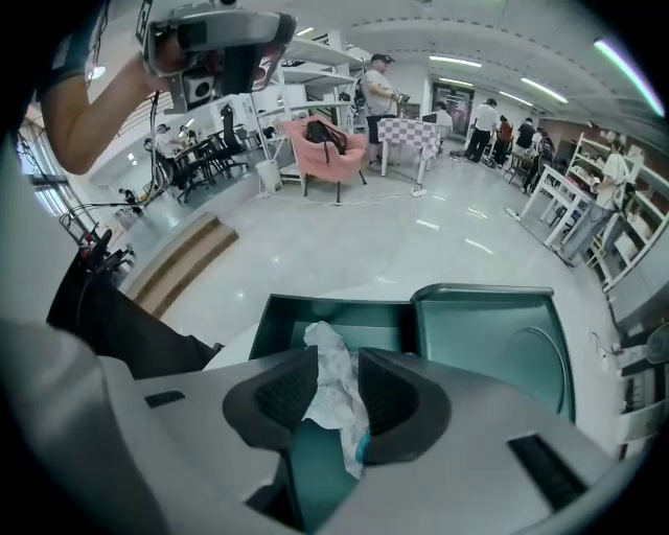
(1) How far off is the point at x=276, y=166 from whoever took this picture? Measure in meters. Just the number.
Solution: 1.937
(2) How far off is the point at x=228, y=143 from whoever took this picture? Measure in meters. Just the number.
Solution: 2.219
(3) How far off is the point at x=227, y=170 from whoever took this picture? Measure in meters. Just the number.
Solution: 2.137
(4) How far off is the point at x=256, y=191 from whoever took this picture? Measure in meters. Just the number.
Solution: 2.084
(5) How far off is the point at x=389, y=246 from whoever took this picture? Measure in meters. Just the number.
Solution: 1.247
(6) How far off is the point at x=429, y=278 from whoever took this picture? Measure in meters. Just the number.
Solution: 1.025
